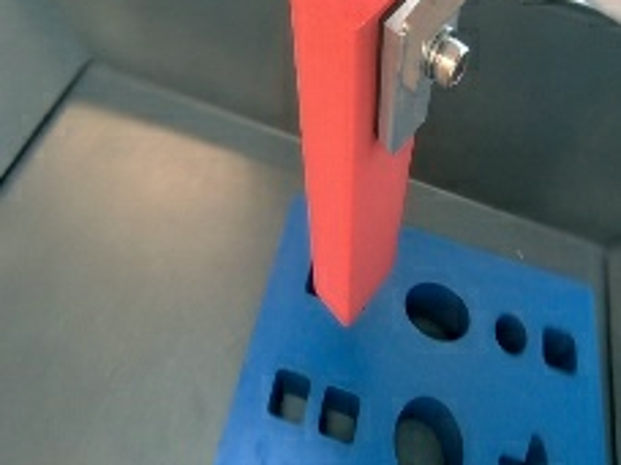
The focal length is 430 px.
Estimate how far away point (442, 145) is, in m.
0.379
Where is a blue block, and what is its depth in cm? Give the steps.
Pixel: (494, 409)
Edges: (246, 364), (597, 364)
Size in pixels = 597 - 246 = 351 px
Physical size ≈ 23.3 cm
Distance from the camera = focal length · physical size / size in pixels = 430 · 23.3 / 351 = 28.5 cm
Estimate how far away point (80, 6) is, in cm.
41.4
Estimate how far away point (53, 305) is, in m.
0.336
